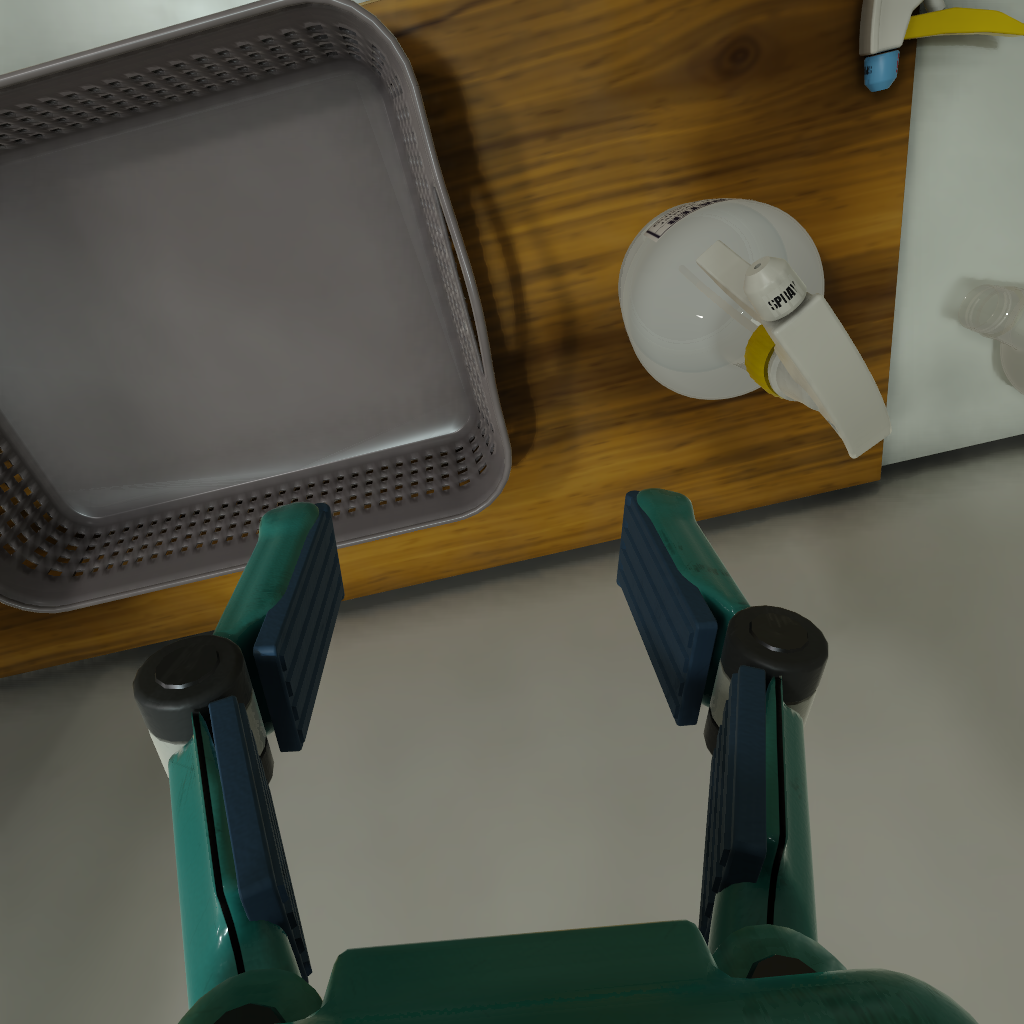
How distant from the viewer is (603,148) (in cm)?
36.1

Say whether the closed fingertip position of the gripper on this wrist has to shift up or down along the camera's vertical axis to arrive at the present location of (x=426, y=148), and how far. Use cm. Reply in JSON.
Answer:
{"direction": "up", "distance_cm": 17.2}

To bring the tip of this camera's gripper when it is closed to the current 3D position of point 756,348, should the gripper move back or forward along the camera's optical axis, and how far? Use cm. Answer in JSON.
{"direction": "forward", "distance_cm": 13.4}

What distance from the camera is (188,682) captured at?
0.300 ft

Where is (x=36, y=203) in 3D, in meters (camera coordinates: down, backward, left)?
(-0.167, -0.355, 0.258)

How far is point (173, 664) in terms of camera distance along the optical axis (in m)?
0.094

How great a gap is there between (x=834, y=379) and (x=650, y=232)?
0.557 ft

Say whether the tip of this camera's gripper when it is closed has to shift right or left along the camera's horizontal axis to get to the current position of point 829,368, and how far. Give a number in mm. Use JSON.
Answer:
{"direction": "right", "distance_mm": 109}

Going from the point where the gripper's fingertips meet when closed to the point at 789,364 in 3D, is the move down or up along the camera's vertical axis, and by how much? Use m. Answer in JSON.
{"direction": "up", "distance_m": 0.064}

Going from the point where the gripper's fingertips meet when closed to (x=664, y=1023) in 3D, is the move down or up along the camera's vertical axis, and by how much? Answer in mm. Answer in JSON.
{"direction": "down", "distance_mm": 25}

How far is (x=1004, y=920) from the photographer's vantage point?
25.7cm

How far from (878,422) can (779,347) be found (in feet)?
0.173

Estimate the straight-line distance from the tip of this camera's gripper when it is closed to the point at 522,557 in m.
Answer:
0.367

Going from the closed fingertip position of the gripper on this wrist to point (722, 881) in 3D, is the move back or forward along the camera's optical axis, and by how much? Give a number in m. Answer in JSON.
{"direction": "back", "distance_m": 0.059}

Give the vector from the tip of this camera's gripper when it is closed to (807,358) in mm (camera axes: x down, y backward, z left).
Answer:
(-62, -74, -100)

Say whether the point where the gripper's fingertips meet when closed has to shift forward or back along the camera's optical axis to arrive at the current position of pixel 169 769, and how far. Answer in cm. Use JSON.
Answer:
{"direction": "back", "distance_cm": 4.3}

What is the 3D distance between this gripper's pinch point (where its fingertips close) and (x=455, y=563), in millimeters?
368

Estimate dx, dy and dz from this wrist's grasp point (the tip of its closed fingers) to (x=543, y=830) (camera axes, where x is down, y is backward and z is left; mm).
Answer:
(149, -196, -22)

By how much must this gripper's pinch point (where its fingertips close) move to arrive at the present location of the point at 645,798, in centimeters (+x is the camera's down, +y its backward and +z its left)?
(13.3, -19.8, -7.4)

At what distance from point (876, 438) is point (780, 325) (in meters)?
0.079
